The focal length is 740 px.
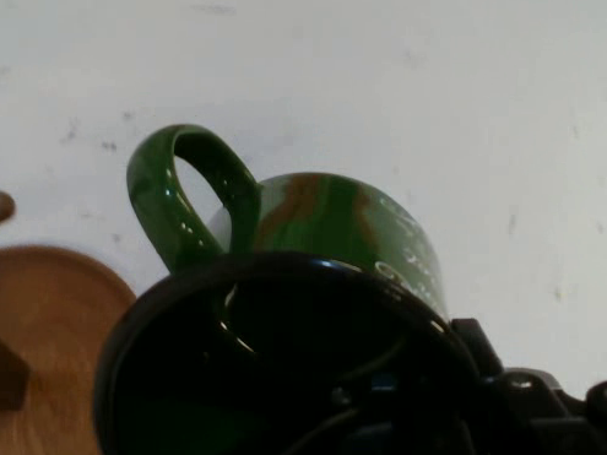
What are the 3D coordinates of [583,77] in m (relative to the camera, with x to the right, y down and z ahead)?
(0.163, -0.088, 0.435)

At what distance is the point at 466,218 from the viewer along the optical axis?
15.59 inches

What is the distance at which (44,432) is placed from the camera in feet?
1.15

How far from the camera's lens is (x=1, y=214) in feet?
1.40

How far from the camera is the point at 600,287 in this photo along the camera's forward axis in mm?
369

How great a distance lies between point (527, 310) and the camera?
367mm

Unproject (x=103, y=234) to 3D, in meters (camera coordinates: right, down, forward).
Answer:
(-0.110, 0.004, 0.413)

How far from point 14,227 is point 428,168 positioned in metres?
0.23

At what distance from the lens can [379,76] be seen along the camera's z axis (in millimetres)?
452

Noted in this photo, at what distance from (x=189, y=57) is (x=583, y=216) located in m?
0.26

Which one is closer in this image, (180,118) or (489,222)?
(489,222)

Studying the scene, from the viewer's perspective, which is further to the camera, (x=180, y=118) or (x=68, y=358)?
(x=180, y=118)

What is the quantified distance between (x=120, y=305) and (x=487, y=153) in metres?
0.21

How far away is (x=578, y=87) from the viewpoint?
432mm

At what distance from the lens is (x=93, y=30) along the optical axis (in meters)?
0.49

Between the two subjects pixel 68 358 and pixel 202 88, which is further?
pixel 202 88

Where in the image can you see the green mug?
(337, 221)

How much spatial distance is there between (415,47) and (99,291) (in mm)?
239
